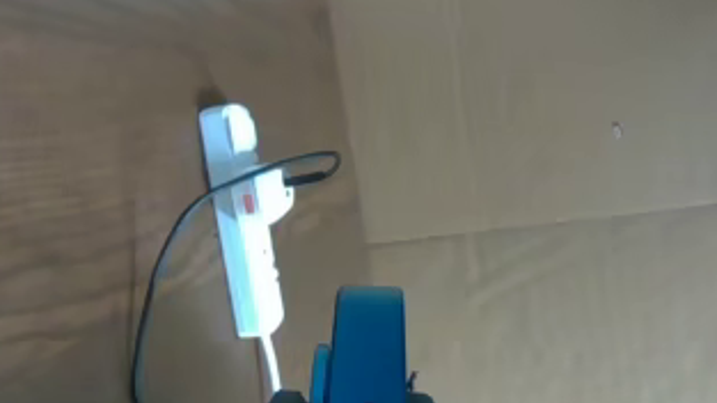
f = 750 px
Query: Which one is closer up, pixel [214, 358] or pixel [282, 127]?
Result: Pixel [214, 358].
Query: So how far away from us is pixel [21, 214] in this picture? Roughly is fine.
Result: 17 inches.
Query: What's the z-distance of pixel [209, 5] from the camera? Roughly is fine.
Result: 27 inches.
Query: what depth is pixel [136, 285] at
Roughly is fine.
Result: 21 inches.
